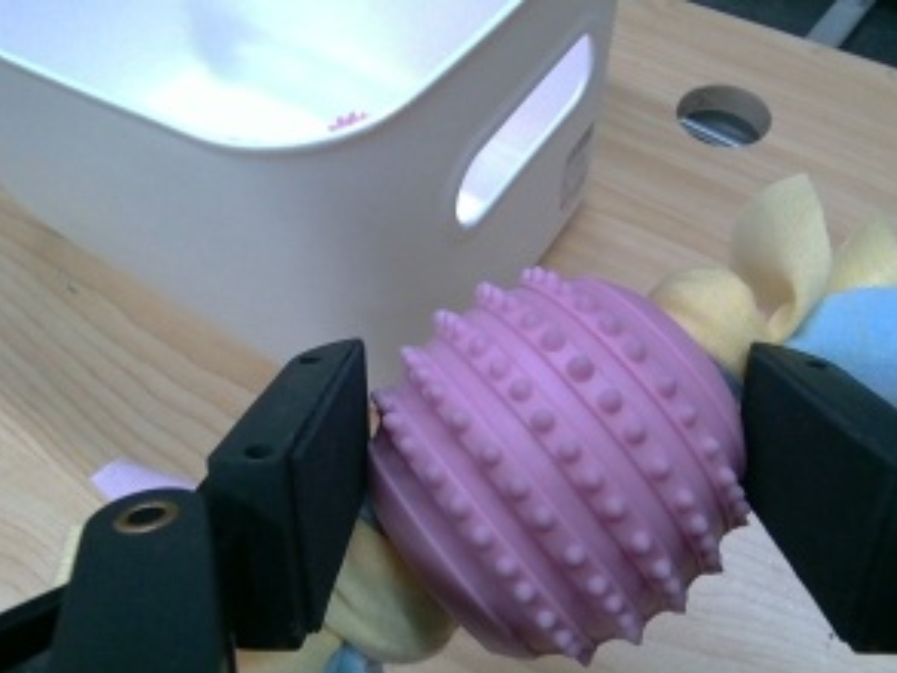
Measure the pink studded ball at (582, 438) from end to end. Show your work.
Actual span ≈ 4.8 cm
Endpoints: (430, 591), (685, 336)
Apparent span = √((685 − 430)² + (591 − 336)²) = 361 px
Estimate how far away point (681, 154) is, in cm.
34.2
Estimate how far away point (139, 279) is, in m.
0.29
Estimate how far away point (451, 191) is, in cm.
18.5
